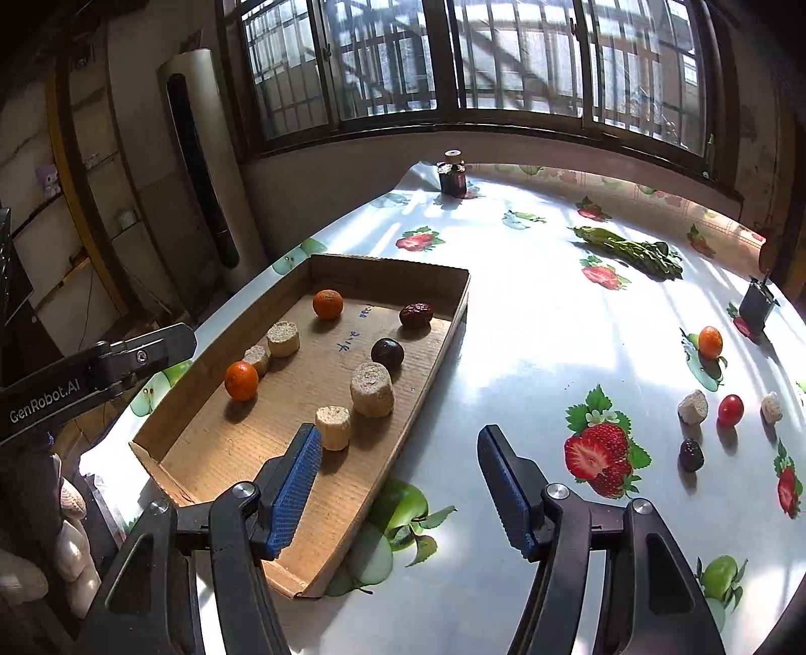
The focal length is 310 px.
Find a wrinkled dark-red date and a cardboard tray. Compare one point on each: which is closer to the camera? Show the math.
Wrinkled dark-red date: at (418, 315), depth ≈ 28.0 cm
Cardboard tray: at (202, 442), depth ≈ 22.0 cm
Comparison: 22.0 < 28.0
Answer: cardboard tray
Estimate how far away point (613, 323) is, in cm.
26.1
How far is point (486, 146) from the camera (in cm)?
101.8
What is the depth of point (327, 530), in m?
0.16
